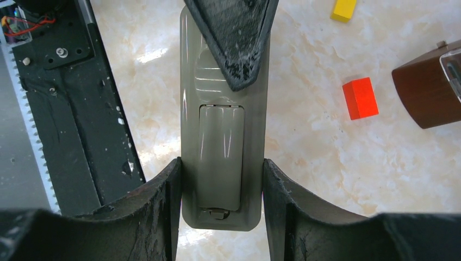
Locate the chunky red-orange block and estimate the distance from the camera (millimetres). (x=361, y=98), 299 mm
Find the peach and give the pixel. I don't see the peach anywhere in the frame.
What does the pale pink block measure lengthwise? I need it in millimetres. There isn't a pale pink block in this view.
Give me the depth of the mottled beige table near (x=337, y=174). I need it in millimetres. about 321 mm
